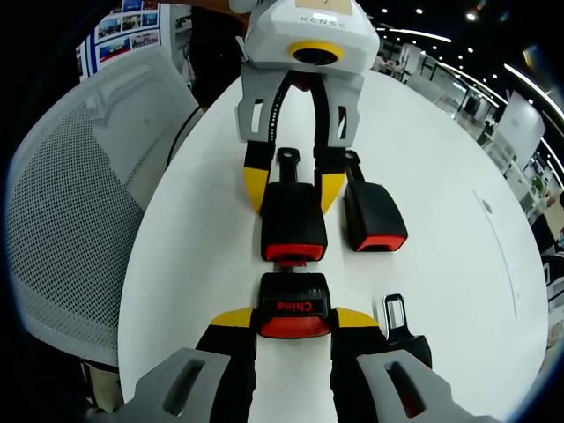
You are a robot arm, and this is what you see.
(1) What's the length of the vector from point (406,346) to point (425,313)? Answer in centimetres. Digits only.
Solution: 6.0
(2) In this picture, how far from the camera is point (352,285)? Answer in centimetres. Digits only.
Solution: 15.0
(3) If you measured straight from point (411,130) to point (313,293) with a ruler, what would you get? Answer in centimetres. Digits only.
Solution: 47.7
